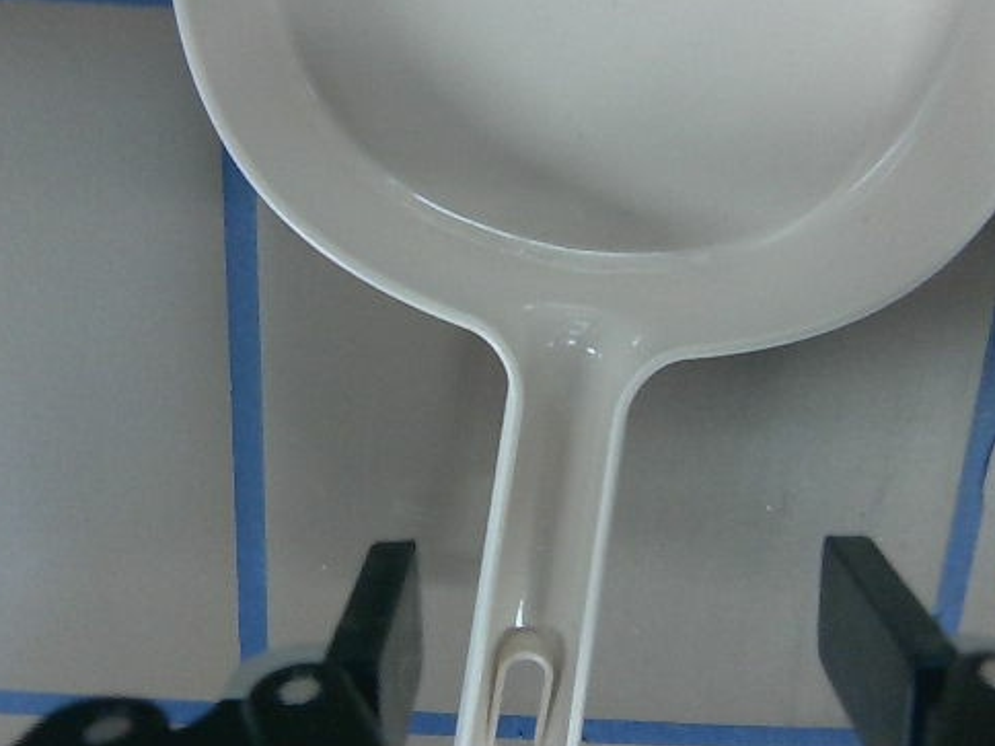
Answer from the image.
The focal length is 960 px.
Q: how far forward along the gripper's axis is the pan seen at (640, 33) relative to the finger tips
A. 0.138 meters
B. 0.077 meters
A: A
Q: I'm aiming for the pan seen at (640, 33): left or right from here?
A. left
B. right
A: B
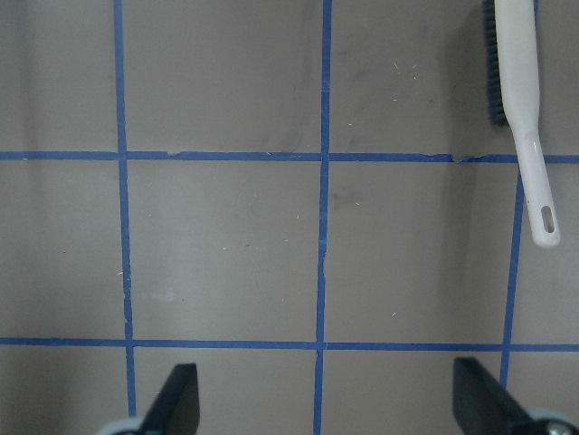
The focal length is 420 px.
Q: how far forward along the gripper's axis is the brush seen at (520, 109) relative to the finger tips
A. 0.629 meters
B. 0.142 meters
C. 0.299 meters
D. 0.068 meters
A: C
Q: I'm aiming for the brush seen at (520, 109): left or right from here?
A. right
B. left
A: A
